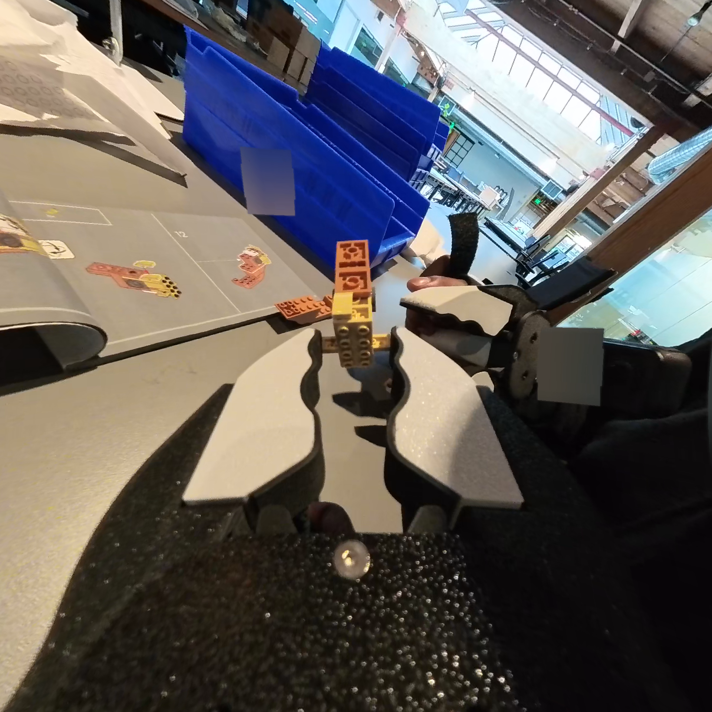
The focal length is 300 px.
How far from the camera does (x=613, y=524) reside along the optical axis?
8.83 inches

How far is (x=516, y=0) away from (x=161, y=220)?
6.97 m

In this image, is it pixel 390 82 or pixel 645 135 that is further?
pixel 645 135

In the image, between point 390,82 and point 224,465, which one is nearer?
point 224,465

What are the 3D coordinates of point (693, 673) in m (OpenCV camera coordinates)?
(0.180, 0.169, 0.159)

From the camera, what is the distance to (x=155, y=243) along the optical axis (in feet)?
0.72

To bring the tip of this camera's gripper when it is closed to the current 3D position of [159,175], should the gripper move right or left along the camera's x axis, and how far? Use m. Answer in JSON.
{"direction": "left", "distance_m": 0.190}

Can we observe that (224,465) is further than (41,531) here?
No

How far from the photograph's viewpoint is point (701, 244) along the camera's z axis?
3.35 metres

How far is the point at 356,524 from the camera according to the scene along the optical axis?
167 millimetres

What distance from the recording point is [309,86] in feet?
2.05

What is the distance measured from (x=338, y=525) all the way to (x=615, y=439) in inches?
9.75

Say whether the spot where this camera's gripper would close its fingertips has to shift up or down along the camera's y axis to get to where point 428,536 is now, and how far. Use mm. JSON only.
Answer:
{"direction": "down", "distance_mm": 43}

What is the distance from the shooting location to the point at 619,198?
4.92 meters

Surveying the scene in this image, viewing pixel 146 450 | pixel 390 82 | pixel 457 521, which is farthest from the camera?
pixel 390 82

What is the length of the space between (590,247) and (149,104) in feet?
5.79

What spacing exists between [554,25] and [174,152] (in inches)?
264.22

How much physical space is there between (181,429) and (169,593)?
1.56 inches

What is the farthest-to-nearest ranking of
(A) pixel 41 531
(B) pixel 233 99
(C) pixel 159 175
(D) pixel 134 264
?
(B) pixel 233 99, (C) pixel 159 175, (D) pixel 134 264, (A) pixel 41 531

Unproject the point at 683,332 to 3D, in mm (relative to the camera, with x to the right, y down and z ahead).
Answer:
(3265, -235, 2977)

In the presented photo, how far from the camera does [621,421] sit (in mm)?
267

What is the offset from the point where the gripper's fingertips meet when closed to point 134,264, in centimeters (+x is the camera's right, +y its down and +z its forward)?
(-14.4, -4.9, 5.2)

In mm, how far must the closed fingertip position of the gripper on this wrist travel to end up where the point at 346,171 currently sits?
236

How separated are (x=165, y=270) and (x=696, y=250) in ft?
17.03

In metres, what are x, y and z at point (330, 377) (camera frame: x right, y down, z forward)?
(-0.020, 0.017, 0.235)

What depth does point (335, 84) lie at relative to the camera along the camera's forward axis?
1.996 feet

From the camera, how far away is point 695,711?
0.519 feet
